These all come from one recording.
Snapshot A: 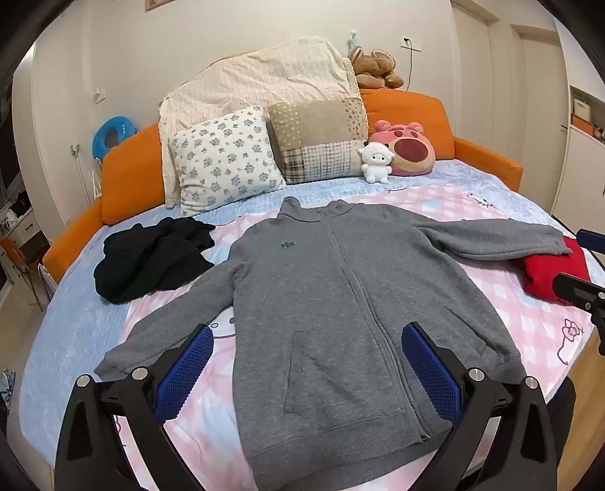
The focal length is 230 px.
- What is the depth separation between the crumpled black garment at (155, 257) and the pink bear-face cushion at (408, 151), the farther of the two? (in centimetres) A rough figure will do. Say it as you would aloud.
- thirty-four centimetres
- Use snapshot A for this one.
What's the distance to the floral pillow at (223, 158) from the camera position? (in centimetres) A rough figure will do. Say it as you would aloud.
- seventy-six centimetres
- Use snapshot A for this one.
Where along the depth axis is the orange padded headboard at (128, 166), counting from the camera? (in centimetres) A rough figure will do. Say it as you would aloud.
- eighty-three centimetres
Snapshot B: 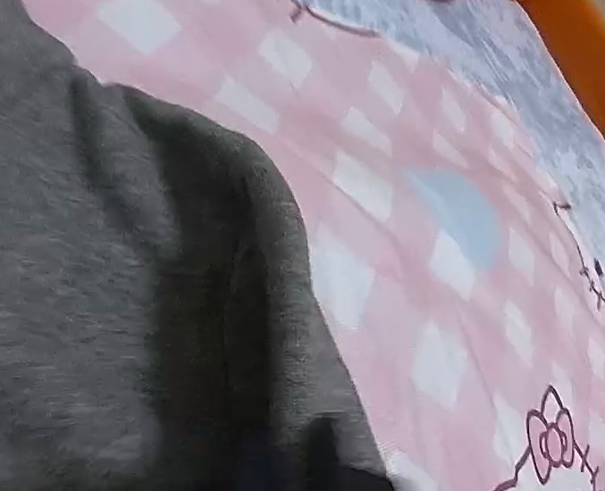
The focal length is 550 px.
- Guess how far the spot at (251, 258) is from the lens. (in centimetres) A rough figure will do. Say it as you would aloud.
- sixteen centimetres
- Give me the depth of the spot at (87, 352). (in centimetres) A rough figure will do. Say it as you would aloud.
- thirteen centimetres
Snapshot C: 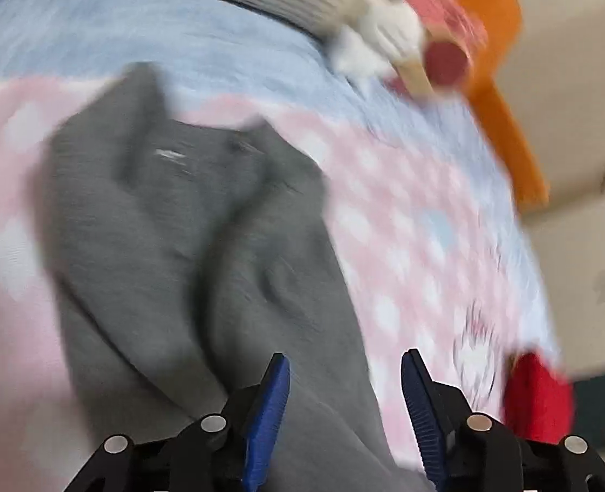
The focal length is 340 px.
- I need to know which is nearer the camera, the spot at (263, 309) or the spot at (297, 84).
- the spot at (263, 309)
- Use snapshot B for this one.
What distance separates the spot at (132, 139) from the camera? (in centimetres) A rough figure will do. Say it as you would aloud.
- sixteen centimetres
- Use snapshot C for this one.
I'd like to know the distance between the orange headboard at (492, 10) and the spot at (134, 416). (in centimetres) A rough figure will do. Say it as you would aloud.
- one hundred four centimetres
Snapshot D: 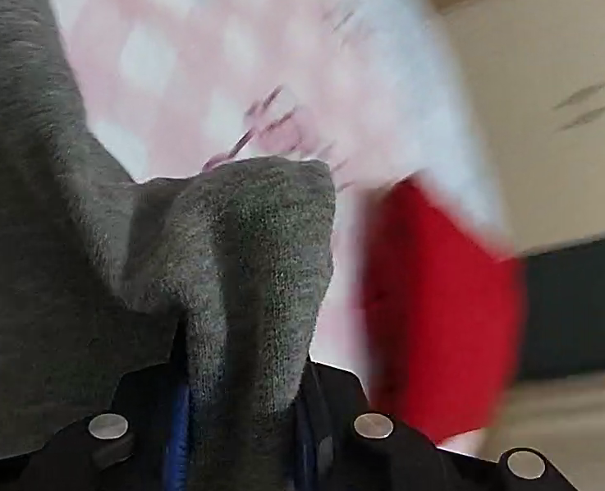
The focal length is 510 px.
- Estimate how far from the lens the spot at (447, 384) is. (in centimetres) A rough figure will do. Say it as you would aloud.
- forty-five centimetres
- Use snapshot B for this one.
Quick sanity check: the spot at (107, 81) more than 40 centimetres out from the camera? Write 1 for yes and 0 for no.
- 0
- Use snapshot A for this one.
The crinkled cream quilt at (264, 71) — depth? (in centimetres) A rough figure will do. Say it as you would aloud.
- eighty-seven centimetres
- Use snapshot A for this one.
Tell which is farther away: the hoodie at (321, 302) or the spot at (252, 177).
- the spot at (252, 177)
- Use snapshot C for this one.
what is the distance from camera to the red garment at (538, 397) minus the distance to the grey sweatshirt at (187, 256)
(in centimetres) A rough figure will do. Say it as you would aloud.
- twenty centimetres
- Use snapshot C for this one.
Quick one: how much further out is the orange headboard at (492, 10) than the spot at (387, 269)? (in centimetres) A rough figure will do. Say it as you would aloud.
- twenty-three centimetres
